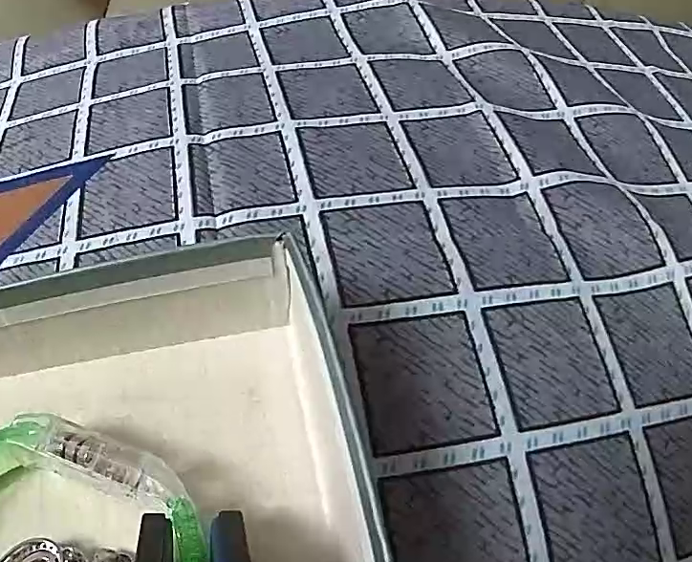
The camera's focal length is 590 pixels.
What is the depth value of point (x=91, y=452)?
Options: 4.7 inches | 9.6 inches
4.7 inches

Could you estimate how far point (x=266, y=529) is from the camera?
Options: 2.2 inches | 4.8 inches
4.8 inches

Estimate the camera's range to point (x=560, y=473).
Options: 10.5 inches | 5.4 inches
5.4 inches

Looking at this photo, is point (x=470, y=445) farther from the camera than point (x=384, y=96)?
Options: No | Yes
No

Camera distance of point (x=291, y=165)?
Options: 33.4 inches | 7.8 inches | 12.7 inches | 20.6 inches
7.8 inches

